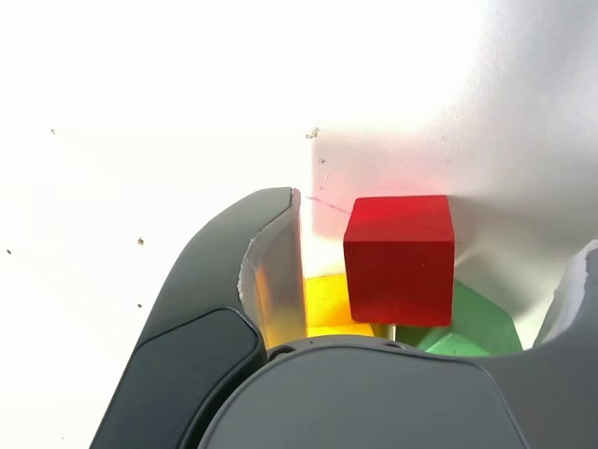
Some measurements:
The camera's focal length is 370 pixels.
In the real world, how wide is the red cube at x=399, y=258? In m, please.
0.039 m.
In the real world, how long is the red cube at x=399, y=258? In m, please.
0.055 m.
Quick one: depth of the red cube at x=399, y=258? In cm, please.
13.4 cm.
